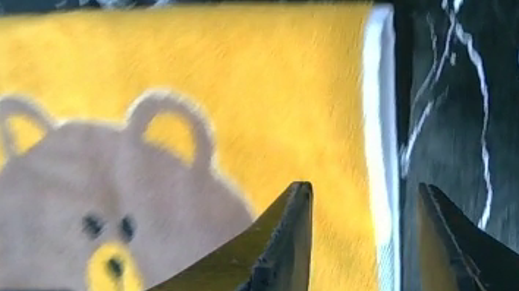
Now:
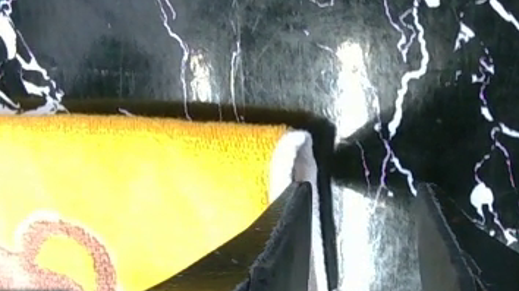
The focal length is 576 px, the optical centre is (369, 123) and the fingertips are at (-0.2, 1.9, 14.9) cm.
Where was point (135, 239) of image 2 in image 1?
[235, 107]
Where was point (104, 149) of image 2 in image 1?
[216, 28]
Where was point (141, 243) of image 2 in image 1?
[240, 113]
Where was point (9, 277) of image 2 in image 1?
[112, 157]
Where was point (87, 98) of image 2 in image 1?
out of view
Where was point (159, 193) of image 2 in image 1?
[261, 63]
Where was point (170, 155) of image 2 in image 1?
[271, 35]
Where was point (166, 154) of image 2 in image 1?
[267, 34]
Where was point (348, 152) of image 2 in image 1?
[420, 25]
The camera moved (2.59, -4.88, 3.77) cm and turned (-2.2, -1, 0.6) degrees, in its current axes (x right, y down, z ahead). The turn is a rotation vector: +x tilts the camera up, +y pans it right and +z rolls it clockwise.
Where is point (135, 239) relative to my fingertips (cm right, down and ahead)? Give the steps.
In image 1: (235, 107)
Lens distortion: small
Corrected for the turn = (235, 107) rotated by (2.2, 1, -0.6) degrees = (245, 86)
Parallax in y = 86 - 239 = -153 px
Pixels from centre = 86 - 123 = -37 px
Depth = (focal length · move down - pixels from centre · move ahead) / parallax = (576 · (-4.88) - (-37) · 3.77) / (-153) = (-2810.88 - (-139.49)) / (-153) = -2671.39 / (-153) = 17.5 cm
Right of the camera = (x - centre x) · depth / focal length = (135 - 369) · 17.5 / 576 = -7.1 cm
Down from the camera = (y - centre y) · depth / focal length = (239 - 123) · 17.5 / 576 = 3.5 cm
From the fingertips = (right, down, depth) - fingertips = (-7.1, 3.5, 17.5) - (-0.2, 1.9, 14.9) = (-6.9, 1.6, 2.6) cm
Between the fingers? no
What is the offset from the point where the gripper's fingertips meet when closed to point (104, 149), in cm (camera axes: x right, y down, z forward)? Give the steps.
In image 1: (216, 28)
Lens distortion: small
Corrected for the turn = (216, 28) rotated by (2.2, 1, -0.6) degrees = (225, 7)
Parallax in y = 7 - 149 = -142 px
Pixels from centre = 7 - 123 = -116 px
Depth = (focal length · move down - pixels from centre · move ahead) / parallax = (576 · (-4.88) - (-116) · 3.77) / (-142) = (-2810.88 - (-437.32)) / (-142) = -2373.56 / (-142) = 16.7 cm
Right of the camera = (x - centre x) · depth / focal length = (104 - 369) · 16.7 / 576 = -7.7 cm
Down from the camera = (y - centre y) · depth / focal length = (149 - 123) · 16.7 / 576 = 0.8 cm
From the fingertips = (right, down, depth) - fingertips = (-7.7, 0.8, 16.7) - (-0.2, 1.9, 14.9) = (-7.5, -1.1, 1.8) cm
Between the fingers? no
